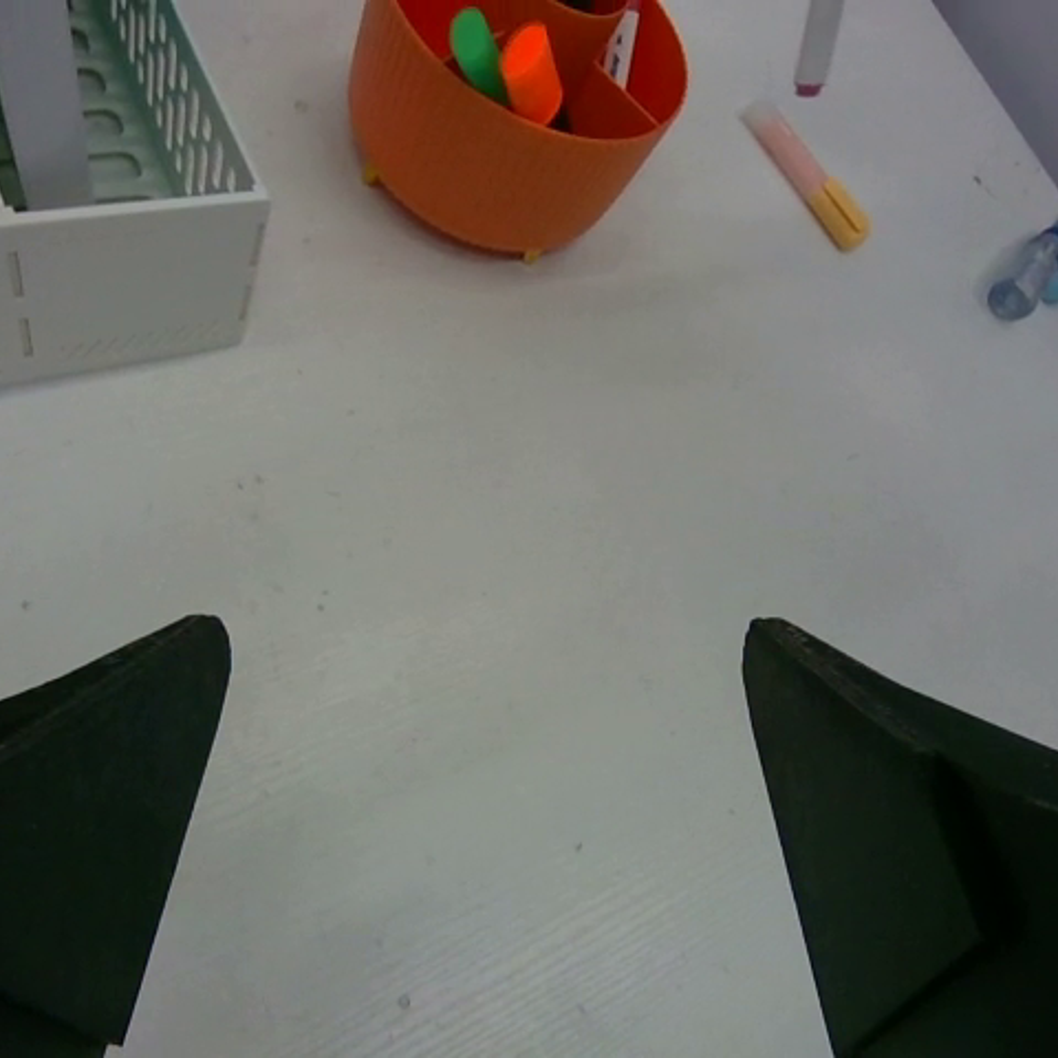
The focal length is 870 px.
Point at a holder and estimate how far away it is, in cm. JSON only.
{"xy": [508, 186], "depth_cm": 37.3}
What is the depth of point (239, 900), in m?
0.286
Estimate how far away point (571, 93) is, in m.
0.382
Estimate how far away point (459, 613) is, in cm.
35.6
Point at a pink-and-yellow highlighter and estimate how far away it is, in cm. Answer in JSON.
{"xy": [823, 192], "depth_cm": 55.1}
